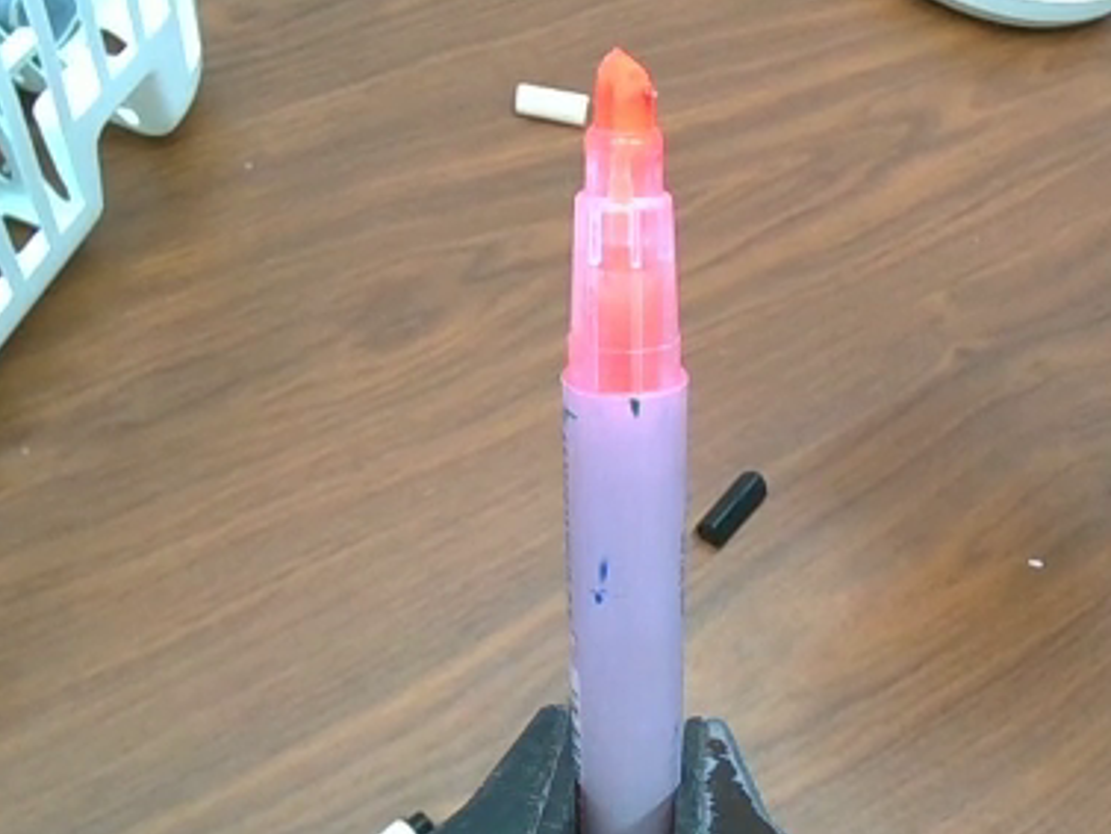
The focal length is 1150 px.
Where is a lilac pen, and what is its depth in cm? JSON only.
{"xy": [626, 378], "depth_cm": 9.5}
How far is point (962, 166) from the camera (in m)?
0.54
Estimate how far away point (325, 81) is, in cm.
48.6
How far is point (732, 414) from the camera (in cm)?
45.1
